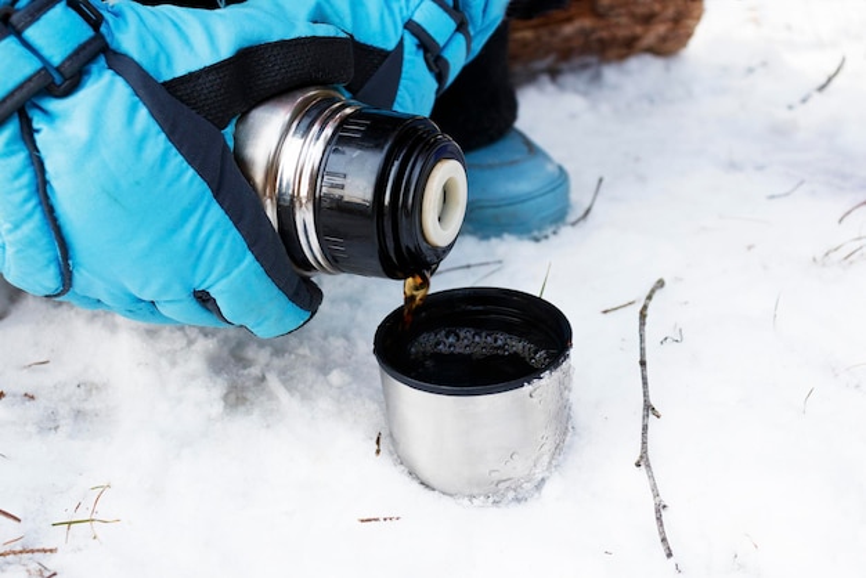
Q: I'm curious how wide the stainless steel thermos is.
Options: 10 cm | 6 cm | 4 cm | 3 cm
A: 6 cm
Q: please estimate depth for the bare twig located at column 643, row 423
Options: 55 cm | 132 cm | 205 cm | 85 cm
A: 55 cm
Q: How far is the stream of tea from me, looking through this camera?
Options: 54 cm | 118 cm
A: 54 cm
